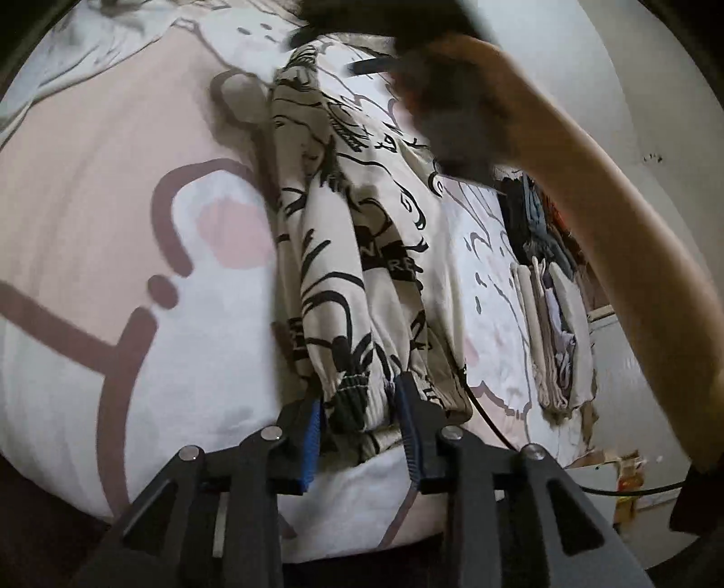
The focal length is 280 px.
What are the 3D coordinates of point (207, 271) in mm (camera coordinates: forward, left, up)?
(107, 65, 16)

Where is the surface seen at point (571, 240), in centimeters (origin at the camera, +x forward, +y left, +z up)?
(58.4, -58.5, 18.9)

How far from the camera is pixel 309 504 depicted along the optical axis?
0.365 feet

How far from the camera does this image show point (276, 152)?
0.504 feet

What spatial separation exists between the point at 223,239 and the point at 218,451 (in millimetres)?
93

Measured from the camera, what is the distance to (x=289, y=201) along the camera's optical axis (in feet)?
0.483

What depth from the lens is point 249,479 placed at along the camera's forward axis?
5.7 cm

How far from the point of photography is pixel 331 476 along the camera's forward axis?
12.4cm

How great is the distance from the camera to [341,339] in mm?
113

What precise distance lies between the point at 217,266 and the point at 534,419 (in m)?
0.464

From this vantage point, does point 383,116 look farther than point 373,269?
Yes

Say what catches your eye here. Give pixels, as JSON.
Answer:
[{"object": "bunny bedspread", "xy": [113, 281]}, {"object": "printed sweatshirt", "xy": [358, 253]}]

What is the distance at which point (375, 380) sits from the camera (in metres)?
0.114

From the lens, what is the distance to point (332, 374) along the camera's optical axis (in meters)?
0.110

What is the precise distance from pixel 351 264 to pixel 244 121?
0.139 meters

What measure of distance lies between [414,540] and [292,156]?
0.949 ft

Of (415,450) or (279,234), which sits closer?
(415,450)

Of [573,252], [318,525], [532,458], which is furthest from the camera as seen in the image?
[573,252]
